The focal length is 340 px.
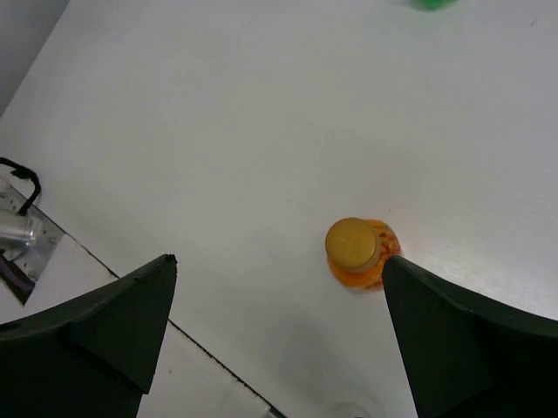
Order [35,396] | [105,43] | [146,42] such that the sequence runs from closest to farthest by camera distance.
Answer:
[35,396], [146,42], [105,43]

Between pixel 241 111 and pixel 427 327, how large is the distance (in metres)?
0.41

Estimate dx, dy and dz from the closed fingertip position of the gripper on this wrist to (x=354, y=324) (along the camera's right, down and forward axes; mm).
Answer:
(72, 90, 196)

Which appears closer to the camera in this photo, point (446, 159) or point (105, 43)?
point (446, 159)

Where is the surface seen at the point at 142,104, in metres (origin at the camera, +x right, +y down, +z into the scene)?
(-0.228, -0.175, 0.545)

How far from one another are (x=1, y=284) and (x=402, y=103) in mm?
670

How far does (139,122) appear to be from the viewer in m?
0.54

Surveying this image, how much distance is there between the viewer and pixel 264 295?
1.274 feet

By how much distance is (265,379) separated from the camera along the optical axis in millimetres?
364

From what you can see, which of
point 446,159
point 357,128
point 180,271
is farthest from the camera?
point 180,271

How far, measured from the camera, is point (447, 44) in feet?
1.25

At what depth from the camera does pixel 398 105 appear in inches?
15.12

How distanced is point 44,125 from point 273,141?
0.48 meters

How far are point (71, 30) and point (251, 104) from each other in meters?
0.49

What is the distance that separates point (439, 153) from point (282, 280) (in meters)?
0.21

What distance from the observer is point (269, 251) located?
399mm

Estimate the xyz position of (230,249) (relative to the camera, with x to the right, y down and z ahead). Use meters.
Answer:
(-0.067, 0.044, 0.419)

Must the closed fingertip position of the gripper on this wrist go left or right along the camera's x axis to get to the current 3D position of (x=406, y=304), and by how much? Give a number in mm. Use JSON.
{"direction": "right", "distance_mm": 46}

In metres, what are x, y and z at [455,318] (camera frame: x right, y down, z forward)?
(0.044, 0.027, 0.087)

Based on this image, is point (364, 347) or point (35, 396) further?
point (364, 347)

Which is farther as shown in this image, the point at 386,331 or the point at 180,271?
the point at 180,271

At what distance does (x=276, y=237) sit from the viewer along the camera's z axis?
1.313 feet

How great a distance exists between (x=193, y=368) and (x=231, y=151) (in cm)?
27.2

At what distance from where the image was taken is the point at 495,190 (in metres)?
0.33

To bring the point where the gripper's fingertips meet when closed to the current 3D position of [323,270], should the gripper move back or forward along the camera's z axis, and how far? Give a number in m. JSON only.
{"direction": "forward", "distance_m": 0.221}

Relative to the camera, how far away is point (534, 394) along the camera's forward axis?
62mm

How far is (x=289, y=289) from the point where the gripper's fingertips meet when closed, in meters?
0.24
